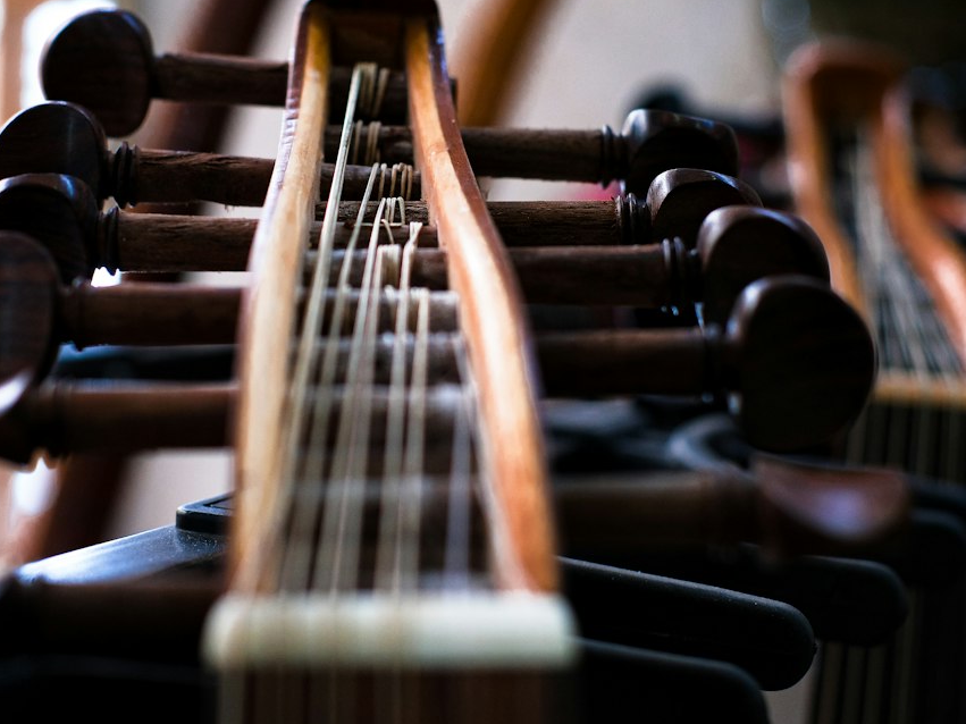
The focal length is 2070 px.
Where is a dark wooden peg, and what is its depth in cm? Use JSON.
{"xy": [738, 363], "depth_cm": 27.9}
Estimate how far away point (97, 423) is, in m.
0.277
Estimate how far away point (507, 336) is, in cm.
27.5
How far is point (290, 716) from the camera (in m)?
0.257
